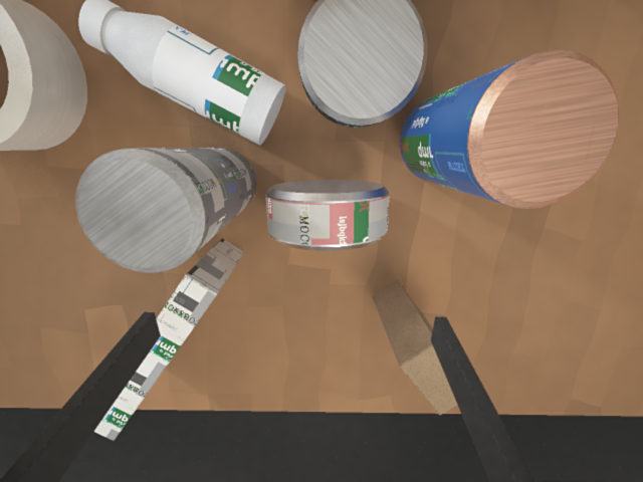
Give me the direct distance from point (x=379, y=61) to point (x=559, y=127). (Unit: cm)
11.6
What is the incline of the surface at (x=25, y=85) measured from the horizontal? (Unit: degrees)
0
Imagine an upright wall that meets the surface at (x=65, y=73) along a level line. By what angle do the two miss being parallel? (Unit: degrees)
0
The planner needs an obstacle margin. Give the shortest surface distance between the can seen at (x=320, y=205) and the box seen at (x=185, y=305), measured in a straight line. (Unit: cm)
4.2
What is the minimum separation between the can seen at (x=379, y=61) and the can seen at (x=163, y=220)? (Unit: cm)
6.6
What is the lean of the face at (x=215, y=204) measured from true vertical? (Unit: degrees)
0
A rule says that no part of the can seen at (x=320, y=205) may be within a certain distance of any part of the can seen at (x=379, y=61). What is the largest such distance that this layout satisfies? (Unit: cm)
4.0
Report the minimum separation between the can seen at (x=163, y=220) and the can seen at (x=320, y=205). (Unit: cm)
1.3
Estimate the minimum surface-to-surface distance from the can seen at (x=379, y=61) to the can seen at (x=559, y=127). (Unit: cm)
1.0
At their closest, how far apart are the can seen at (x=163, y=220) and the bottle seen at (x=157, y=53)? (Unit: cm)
1.4
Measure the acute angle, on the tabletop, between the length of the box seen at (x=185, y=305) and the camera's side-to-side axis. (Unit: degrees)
54
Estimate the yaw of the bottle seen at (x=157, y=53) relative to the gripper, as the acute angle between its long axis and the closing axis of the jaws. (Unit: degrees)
27
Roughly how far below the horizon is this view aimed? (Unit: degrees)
73
